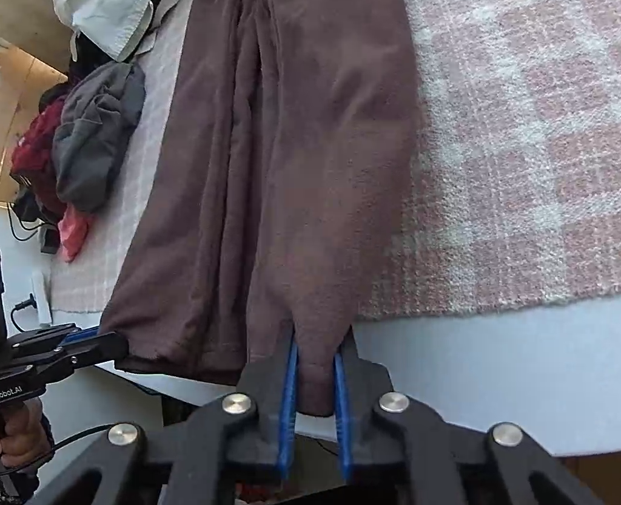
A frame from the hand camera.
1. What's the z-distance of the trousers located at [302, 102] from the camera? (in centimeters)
I'd say 18.7 cm.
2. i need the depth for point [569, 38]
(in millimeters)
Roughly 118 mm from the viewpoint.
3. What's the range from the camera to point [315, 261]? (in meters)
Depth: 0.139 m.
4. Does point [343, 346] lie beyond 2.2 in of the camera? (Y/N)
Y
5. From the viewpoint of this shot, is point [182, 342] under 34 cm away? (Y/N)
Y
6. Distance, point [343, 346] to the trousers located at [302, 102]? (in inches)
I'd say 5.2 in.
